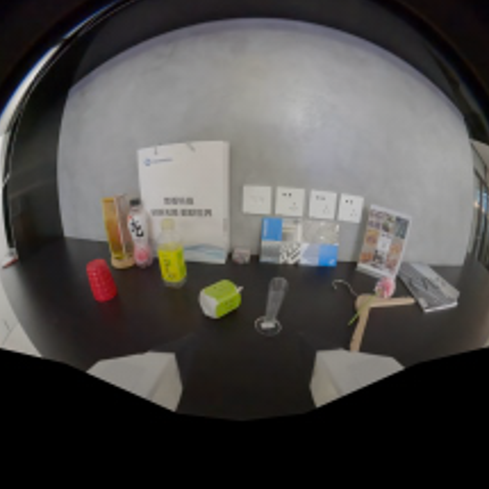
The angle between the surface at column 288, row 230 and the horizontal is 70 degrees.
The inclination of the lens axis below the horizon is 23 degrees.
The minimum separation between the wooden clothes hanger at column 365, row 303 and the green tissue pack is 212 mm.
